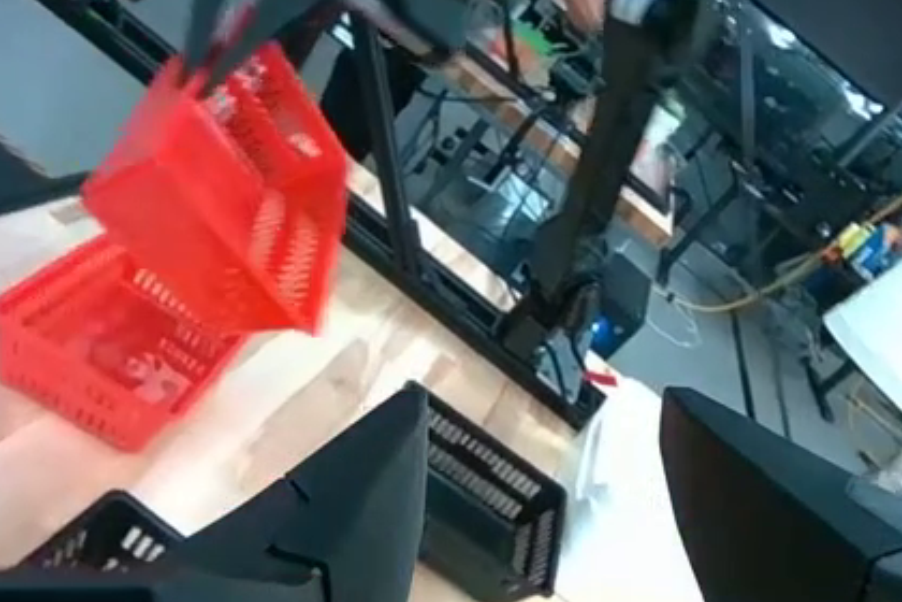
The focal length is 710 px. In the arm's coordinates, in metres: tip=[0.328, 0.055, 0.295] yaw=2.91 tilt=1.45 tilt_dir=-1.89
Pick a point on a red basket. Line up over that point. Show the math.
Red basket: pixel (144, 364)
Where the gripper would land: below the picture
Offset right in the picture ≈ -0.086 m
Offset up in the picture ≈ 0.284 m
Picture right, in the arm's axes = (cos(yaw), sin(yaw)) = (cos(2.91), sin(2.91)) = (-0.973, 0.230)
Picture up, in the arm's axes = (-sin(yaw), cos(yaw)) = (-0.230, -0.973)
Move = offset right · picture right + offset up · picture up = -0.086 · (-0.973, 0.230) + 0.284 · (-0.230, -0.973) = (0.018, -0.296) m
Goal = tip + move = (0.328, 0.055) + (0.018, -0.296) = (0.346, -0.241) m
Distance to move = √(0.018² + (-0.296)²) = 0.297 m
Lined up already (within 0.02 m)? 0.297 ≥ 0.02, so no
